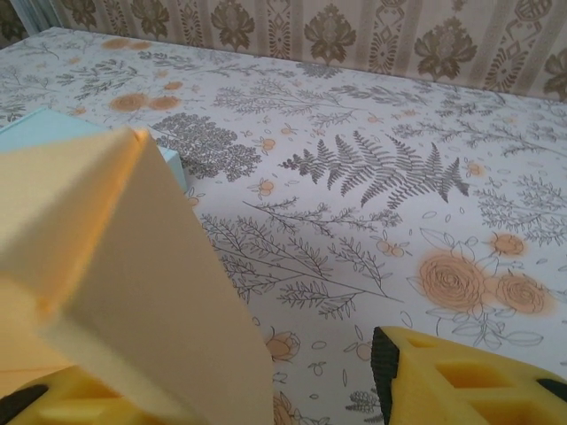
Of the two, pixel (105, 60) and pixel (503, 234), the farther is pixel (105, 60).
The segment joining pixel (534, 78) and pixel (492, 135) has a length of 13.5 cm.
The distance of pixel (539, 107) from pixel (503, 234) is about 20.1 cm.
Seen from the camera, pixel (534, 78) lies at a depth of 39.2 cm.
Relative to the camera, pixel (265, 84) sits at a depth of 40.5 cm.
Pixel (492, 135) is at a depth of 32.9 cm.
